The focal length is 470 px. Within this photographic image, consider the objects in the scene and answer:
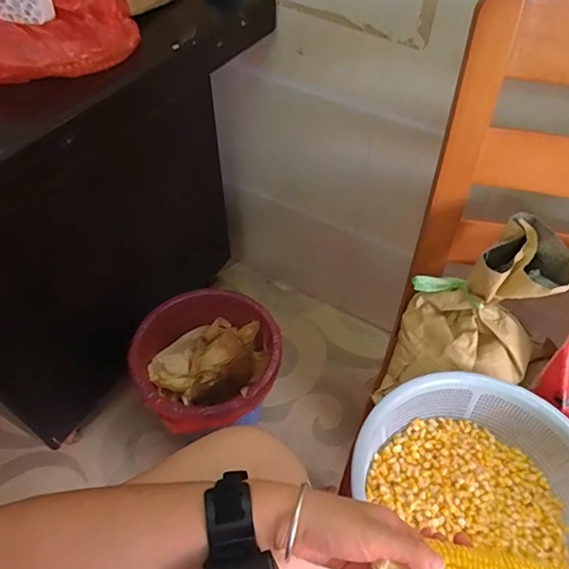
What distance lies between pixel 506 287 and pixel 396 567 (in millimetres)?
342

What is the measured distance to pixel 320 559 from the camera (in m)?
0.37

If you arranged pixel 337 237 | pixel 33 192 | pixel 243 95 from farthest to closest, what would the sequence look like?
pixel 337 237
pixel 243 95
pixel 33 192

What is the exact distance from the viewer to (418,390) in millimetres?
586

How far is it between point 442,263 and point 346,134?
1.407 feet

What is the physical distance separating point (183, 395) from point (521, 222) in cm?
63.0

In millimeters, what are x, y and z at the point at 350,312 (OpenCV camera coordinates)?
(183, 77, 1273)

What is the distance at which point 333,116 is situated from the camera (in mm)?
974

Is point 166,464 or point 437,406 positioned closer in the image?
point 166,464

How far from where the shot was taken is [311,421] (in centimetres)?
107.3

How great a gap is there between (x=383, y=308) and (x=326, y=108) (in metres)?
0.52

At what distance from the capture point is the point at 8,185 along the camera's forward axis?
50.4 cm

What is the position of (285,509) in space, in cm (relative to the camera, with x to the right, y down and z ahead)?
(0.1, 17.5, 36.0)

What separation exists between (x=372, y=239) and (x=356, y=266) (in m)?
0.09

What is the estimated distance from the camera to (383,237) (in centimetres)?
114.8

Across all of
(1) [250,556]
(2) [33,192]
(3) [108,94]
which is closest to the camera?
(1) [250,556]

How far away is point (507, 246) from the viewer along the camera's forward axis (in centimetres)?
54.1

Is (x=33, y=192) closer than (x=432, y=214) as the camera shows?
Yes

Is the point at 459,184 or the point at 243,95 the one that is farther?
the point at 243,95

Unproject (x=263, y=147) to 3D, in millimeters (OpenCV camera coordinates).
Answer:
(-49, -327, 1140)

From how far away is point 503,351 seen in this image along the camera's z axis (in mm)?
628

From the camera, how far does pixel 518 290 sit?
541 millimetres

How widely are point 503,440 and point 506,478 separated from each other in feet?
0.17
